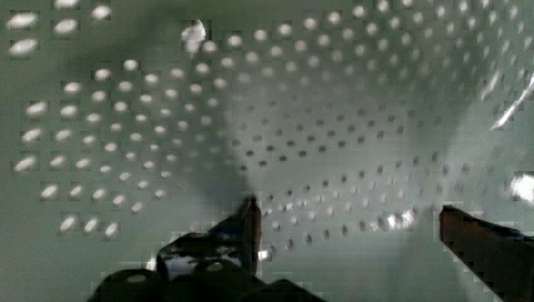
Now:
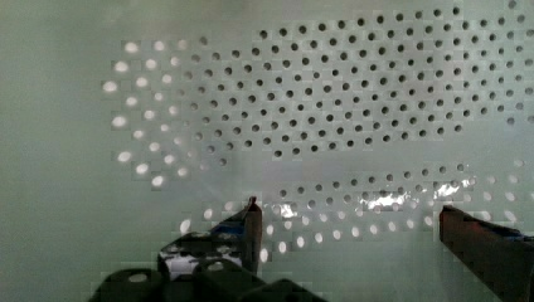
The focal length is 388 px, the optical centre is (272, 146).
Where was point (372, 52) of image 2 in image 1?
out of view
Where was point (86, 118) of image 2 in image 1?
out of view
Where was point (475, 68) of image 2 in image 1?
out of view
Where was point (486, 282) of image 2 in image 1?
on the gripper
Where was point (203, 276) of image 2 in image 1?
on the gripper
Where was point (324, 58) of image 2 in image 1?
out of view
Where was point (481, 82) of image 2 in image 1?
out of view
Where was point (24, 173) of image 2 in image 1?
out of view
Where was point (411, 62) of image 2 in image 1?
out of view
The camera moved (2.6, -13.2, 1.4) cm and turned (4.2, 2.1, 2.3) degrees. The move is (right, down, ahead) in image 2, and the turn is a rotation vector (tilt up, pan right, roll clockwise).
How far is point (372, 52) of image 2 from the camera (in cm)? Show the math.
Match in image 1: out of view, so can't triangulate
Estimated depth ≈ 16.6 cm
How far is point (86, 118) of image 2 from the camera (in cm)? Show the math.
Match in image 1: out of view, so can't triangulate
Estimated depth ≈ 16.1 cm
